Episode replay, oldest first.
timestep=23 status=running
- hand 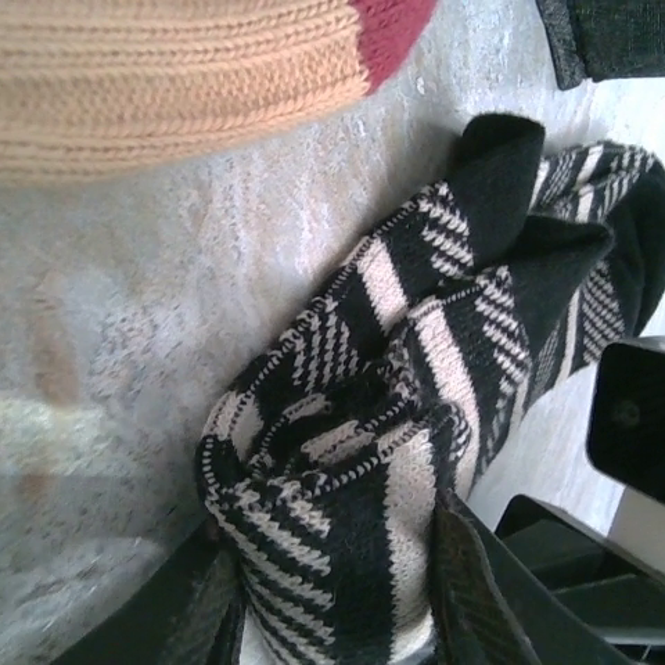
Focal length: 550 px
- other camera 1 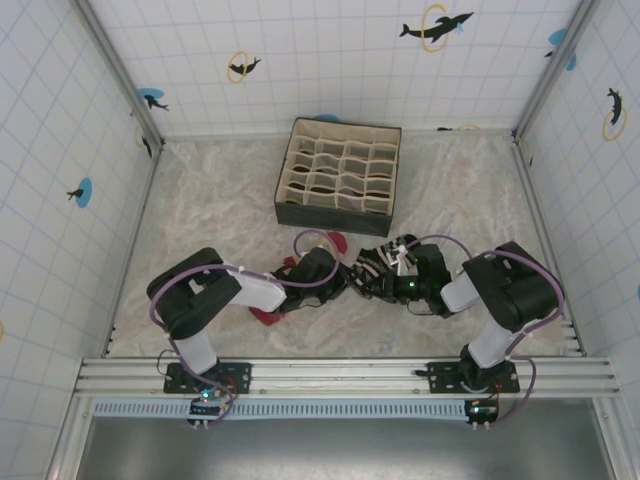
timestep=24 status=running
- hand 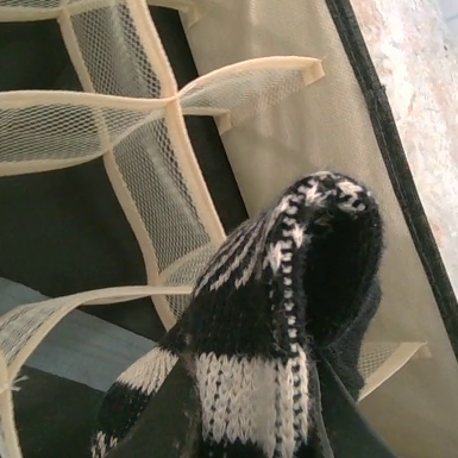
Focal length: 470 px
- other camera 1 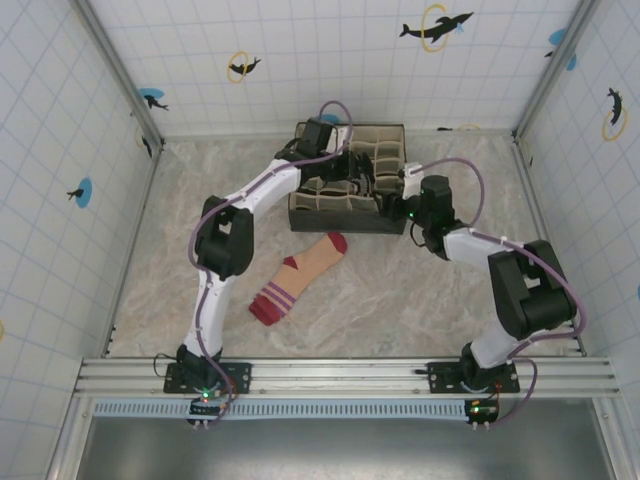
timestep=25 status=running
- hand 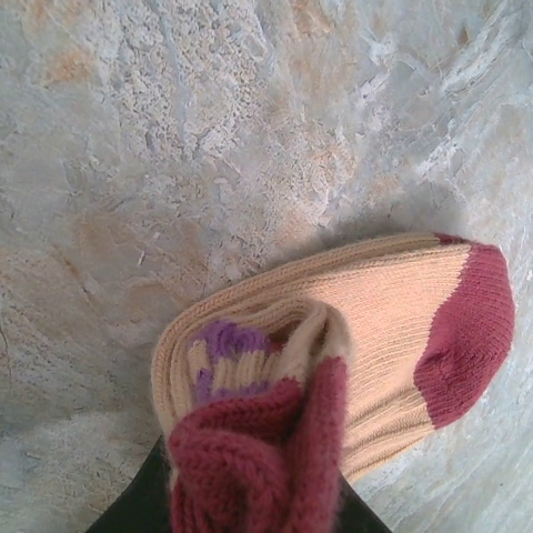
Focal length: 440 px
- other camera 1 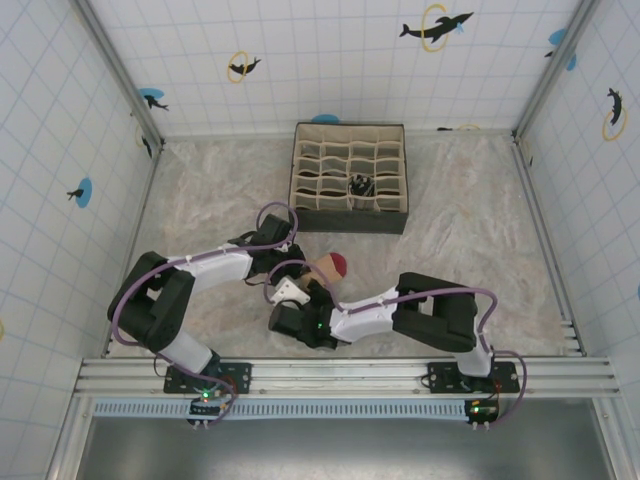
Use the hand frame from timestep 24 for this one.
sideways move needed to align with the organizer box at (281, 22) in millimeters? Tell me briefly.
15 mm to the right.
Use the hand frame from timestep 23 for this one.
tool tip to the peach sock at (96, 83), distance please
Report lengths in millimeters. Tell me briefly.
I'd put it at 76 mm.
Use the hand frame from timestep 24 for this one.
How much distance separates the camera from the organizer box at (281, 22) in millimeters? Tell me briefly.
It's about 213 mm away.
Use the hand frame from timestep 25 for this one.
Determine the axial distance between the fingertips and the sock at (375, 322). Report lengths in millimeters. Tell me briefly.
Roughly 32 mm ahead of the tips.
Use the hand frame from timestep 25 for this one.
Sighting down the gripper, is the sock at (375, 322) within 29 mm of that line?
no
